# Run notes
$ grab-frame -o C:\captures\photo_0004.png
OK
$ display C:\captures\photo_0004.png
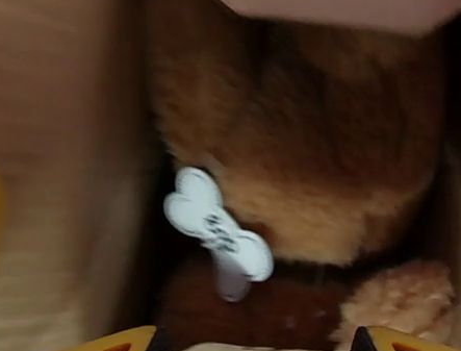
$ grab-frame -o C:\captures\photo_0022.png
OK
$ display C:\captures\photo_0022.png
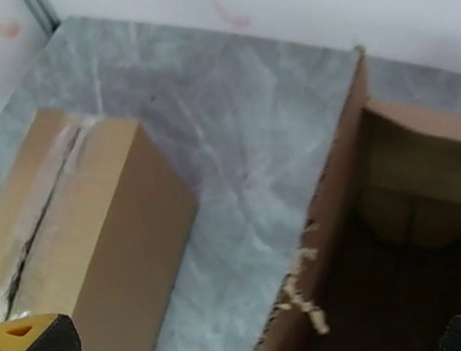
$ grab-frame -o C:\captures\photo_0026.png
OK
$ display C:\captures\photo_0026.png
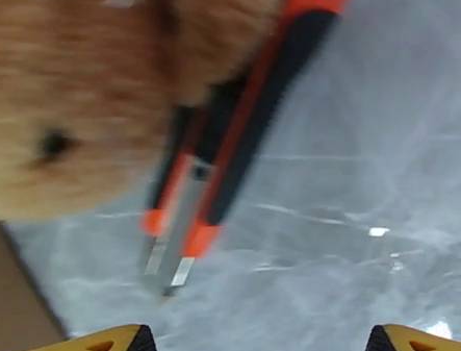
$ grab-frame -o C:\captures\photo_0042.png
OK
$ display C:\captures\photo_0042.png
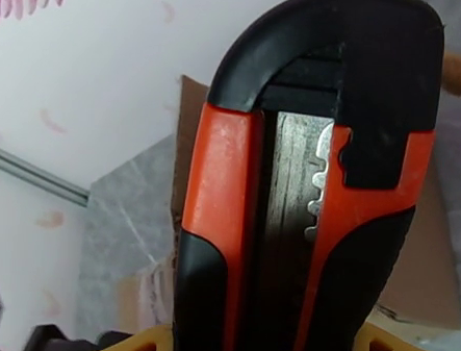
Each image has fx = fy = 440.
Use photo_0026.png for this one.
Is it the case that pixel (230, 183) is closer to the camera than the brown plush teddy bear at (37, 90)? no
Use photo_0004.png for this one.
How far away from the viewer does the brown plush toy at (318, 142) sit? 6.0 in
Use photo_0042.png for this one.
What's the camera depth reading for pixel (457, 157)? 16.0 in
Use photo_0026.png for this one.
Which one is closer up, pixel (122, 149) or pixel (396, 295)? pixel (122, 149)
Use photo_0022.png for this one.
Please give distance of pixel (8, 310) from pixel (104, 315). 3.4 in
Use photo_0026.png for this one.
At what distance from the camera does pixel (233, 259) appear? 7.3 in
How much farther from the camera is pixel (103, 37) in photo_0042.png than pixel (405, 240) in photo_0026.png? 17.7 in
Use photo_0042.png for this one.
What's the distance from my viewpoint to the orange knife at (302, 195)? 2.9 in
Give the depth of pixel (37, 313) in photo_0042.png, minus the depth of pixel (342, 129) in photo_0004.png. 26.3 in
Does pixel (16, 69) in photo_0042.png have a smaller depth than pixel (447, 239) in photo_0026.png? no
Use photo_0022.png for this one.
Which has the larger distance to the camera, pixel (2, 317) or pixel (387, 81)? pixel (387, 81)
